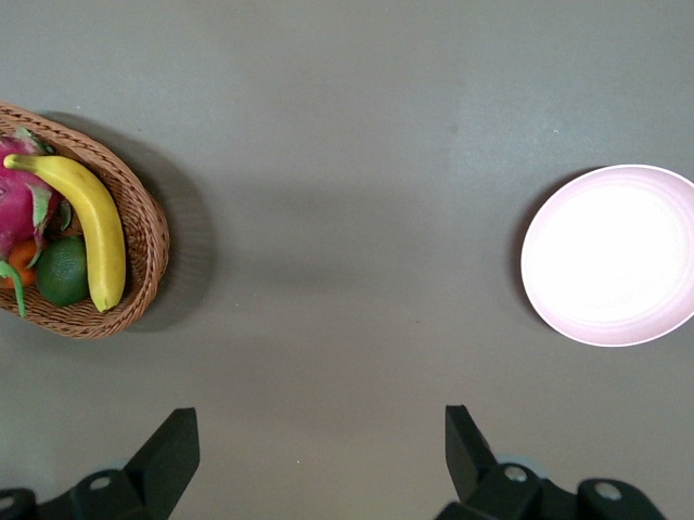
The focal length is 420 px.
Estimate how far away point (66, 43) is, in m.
0.503
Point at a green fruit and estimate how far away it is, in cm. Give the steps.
Position in the image: (61, 265)
Edges: (59, 239), (63, 305)
Span in the image = sqrt((63 - 59)^2 + (305 - 239)^2) = 66 px
Physical span ≈ 8.0 cm
Distance from the camera = focal length * physical span / span in the image = 420 * 8.0 / 66 = 50.9 cm
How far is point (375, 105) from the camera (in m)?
0.465
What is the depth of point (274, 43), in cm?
46.7
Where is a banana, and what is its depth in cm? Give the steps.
Position in the image: (63, 173)
Edges: (42, 156), (124, 283)
Span in the image = sqrt((124 - 42)^2 + (283 - 156)^2) = 151 px
Physical span ≈ 16.3 cm
Distance from the camera = focal length * physical span / span in the image = 420 * 16.3 / 151 = 45.3 cm
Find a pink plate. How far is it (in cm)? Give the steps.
Position in the image: (608, 254)
Edges: (607, 167), (607, 346)
Span in the image = 346 - 167 = 179 px
Physical span ≈ 19.6 cm
Distance from the camera = focal length * physical span / span in the image = 420 * 19.6 / 179 = 46.0 cm
